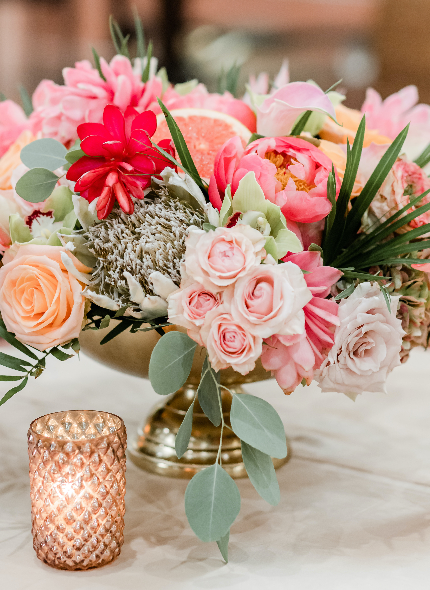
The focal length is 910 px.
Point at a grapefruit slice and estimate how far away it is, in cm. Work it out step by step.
Pixel: (203, 134)
Opposite edges: (157, 127), (247, 140)
Size in pixels = sqrt((247 - 157)^2 + (140 - 127)^2) = 91 px
Physical size ≈ 8.2 cm
Distance = focal length * physical size / size in pixels = 910 * 8.2 / 91 = 82.0 cm
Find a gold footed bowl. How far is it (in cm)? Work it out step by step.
Pixel: (174, 409)
Opposite edges: (96, 331), (243, 476)
Size in pixels = sqrt((243 - 96)^2 + (476 - 331)^2) = 206 px
Physical size ≈ 20.1 cm
Distance = focal length * physical size / size in pixels = 910 * 20.1 / 206 = 88.8 cm
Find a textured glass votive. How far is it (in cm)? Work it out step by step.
Pixel: (78, 488)
Opposite edges: (76, 568), (78, 411)
Size in pixels = sqrt((78 - 76)^2 + (568 - 411)^2) = 157 px
Physical size ≈ 12.0 cm
Distance = focal length * physical size / size in pixels = 910 * 12.0 / 157 = 69.6 cm
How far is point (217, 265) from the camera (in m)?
0.672
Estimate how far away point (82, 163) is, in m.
0.736
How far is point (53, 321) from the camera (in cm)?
73.5
